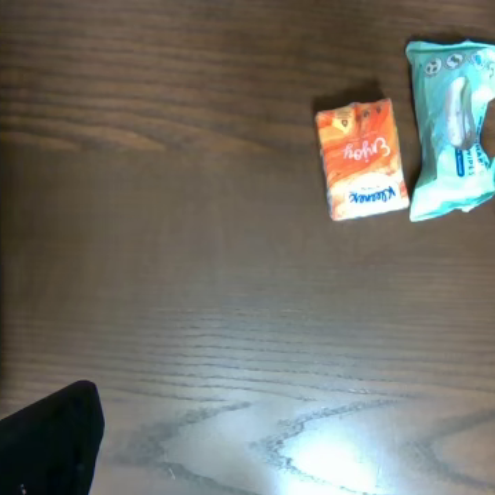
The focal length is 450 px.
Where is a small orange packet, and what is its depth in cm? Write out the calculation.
Location: (355, 126)
Endpoints: (352, 104), (370, 214)
Size in pixels = √((370 - 352)² + (214 - 104)²) = 111 px
Actual size ≈ 7.5 cm
Depth = focal length · actual size / size in pixels = 450 · 7.5 / 111 = 30.4 cm
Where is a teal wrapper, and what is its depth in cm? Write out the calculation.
Location: (468, 71)
Endpoints: (469, 42), (473, 207)
Size in pixels = √((473 - 469)² + (207 - 42)²) = 165 px
Actual size ≈ 10.7 cm
Depth = focal length · actual size / size in pixels = 450 · 10.7 / 165 = 29.2 cm
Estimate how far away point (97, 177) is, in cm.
31.6
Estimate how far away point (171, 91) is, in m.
0.32
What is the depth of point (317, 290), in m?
0.33
